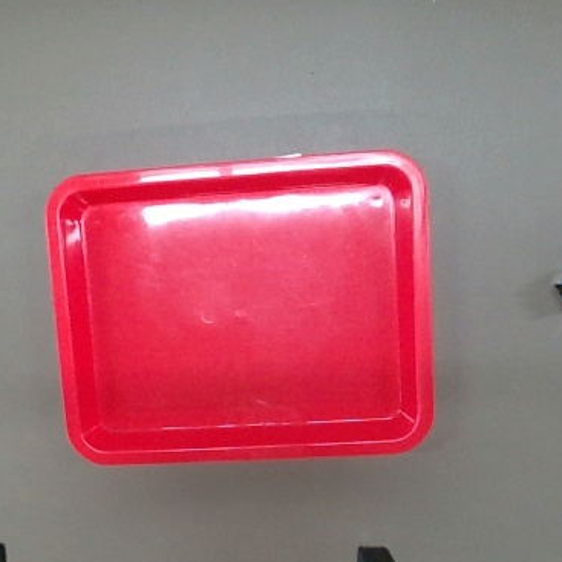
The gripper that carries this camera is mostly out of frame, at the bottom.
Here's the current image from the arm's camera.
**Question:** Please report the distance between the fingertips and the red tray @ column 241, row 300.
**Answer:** about 39.5 cm

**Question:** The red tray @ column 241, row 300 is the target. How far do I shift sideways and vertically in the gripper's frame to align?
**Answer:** right: 2.8 cm, up: 5.9 cm

